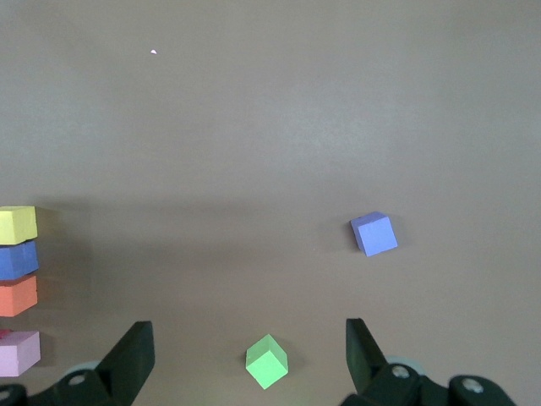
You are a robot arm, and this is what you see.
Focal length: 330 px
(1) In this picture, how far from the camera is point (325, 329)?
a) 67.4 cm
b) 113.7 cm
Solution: a) 67.4 cm
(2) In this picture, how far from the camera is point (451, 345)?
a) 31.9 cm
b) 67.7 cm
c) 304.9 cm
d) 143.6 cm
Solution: b) 67.7 cm
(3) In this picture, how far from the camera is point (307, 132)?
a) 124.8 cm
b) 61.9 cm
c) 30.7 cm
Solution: b) 61.9 cm
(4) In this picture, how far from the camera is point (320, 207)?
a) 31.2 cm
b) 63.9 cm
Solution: b) 63.9 cm
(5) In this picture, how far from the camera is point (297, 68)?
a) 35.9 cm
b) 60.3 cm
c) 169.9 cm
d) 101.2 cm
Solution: b) 60.3 cm
